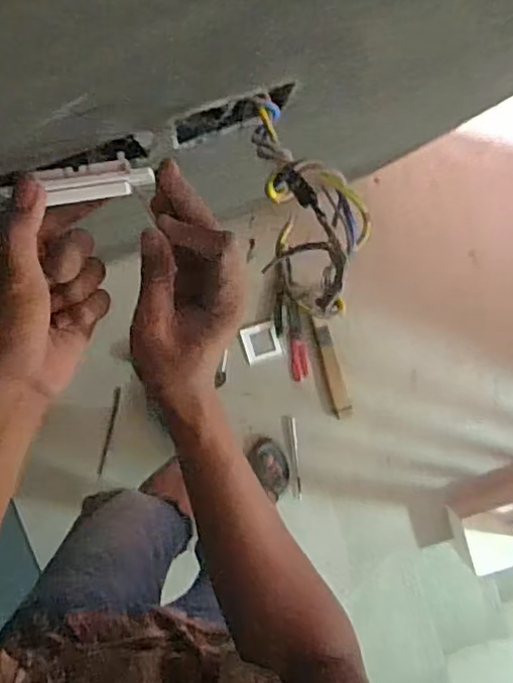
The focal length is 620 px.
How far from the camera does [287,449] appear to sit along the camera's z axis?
57.62 inches

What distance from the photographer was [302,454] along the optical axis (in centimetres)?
147.0

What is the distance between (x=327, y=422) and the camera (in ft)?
4.777

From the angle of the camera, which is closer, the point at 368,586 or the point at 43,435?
the point at 43,435

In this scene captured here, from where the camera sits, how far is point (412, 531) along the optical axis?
1.518 meters

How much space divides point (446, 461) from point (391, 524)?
0.199 metres

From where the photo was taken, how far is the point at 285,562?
45.0 centimetres

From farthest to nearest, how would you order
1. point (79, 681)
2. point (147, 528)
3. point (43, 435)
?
1. point (43, 435)
2. point (147, 528)
3. point (79, 681)

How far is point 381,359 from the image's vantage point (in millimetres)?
1535

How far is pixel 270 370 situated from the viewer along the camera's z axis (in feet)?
4.761

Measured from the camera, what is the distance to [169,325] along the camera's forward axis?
385mm

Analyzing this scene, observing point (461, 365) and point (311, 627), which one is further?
point (461, 365)

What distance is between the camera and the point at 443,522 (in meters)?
1.535

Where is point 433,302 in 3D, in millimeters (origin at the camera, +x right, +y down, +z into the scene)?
(415, -91, 1508)

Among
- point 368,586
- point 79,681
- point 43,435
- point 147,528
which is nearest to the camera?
point 79,681

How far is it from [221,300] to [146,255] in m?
0.054

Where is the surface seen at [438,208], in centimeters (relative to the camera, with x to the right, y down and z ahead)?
(41.2, -30.4, 145.8)

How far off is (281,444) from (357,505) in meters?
0.225

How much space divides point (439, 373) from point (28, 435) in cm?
129.6

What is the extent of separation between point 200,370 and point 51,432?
1.052m

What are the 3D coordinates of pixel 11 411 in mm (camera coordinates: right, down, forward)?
(-149, 43, 362)

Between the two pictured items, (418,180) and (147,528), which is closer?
(147,528)

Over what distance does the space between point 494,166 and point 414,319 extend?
37.7 cm
